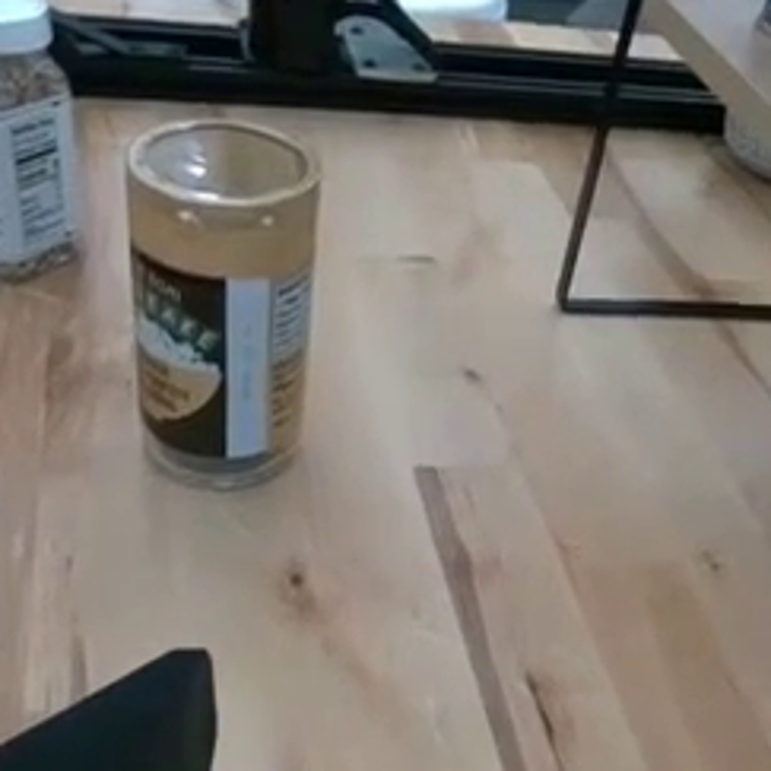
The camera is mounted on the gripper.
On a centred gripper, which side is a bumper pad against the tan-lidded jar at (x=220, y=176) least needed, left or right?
right
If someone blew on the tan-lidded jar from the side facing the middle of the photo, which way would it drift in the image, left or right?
left
